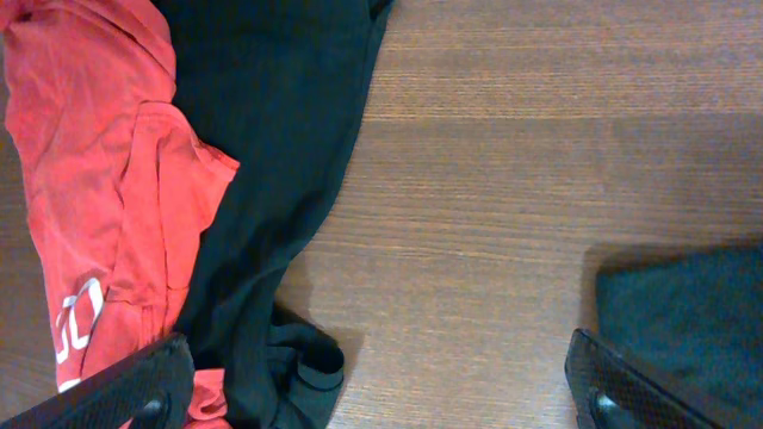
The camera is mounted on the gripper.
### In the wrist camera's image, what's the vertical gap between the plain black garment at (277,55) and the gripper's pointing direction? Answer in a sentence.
The gripper's vertical error to the plain black garment at (277,55), expressed in its own frame, is 5.2 cm up.

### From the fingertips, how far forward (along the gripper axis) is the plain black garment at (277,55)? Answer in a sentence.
The plain black garment at (277,55) lies ahead of the gripper tips, along the gripper axis, by 24.6 cm.

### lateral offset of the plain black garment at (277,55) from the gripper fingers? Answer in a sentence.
Measured left/right from the fingertips, the plain black garment at (277,55) sits 8.0 cm to the left.

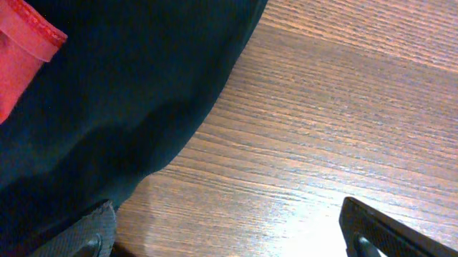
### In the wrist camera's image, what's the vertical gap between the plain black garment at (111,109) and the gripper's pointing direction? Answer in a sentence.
The gripper's vertical error to the plain black garment, expressed in its own frame, is 2.6 cm up.

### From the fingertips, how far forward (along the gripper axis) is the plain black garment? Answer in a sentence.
The plain black garment lies ahead of the gripper tips, along the gripper axis, by 4.8 cm.

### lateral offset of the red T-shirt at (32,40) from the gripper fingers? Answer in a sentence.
Measured left/right from the fingertips, the red T-shirt sits 8.6 cm to the left.

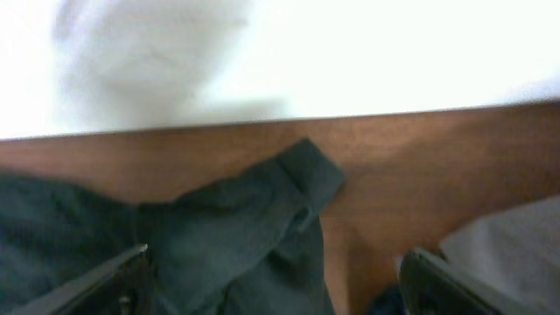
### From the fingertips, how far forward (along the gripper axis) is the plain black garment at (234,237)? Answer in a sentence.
The plain black garment at (234,237) lies ahead of the gripper tips, along the gripper axis, by 9.0 cm.

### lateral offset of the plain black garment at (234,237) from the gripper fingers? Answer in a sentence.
Measured left/right from the fingertips, the plain black garment at (234,237) sits 3.2 cm to the left.

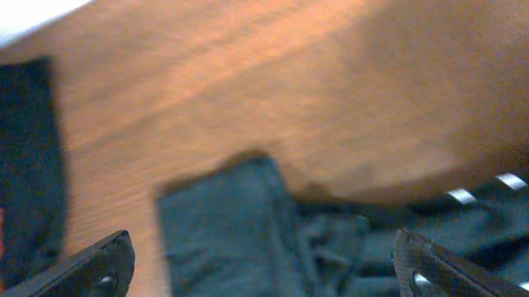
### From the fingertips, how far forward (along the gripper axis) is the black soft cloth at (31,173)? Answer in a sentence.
The black soft cloth at (31,173) lies ahead of the gripper tips, along the gripper axis, by 19.3 cm.

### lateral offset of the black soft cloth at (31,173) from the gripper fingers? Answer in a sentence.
Measured left/right from the fingertips, the black soft cloth at (31,173) sits 27.0 cm to the left.

